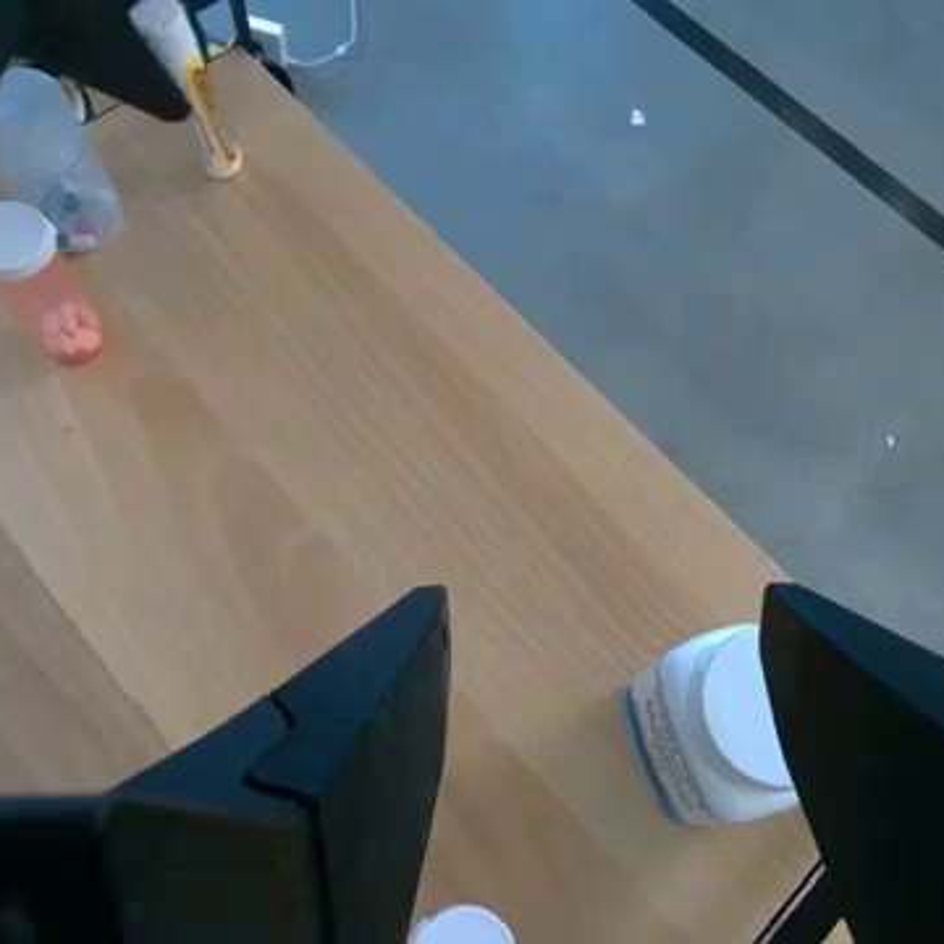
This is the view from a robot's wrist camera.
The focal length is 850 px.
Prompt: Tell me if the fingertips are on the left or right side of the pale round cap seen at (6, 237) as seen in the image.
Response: Right.

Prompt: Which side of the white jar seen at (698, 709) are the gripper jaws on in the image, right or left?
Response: Left.

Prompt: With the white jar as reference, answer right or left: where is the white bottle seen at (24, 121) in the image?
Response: Left.

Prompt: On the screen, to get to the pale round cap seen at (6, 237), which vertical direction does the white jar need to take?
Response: Up.

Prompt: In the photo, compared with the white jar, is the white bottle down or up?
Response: Up.

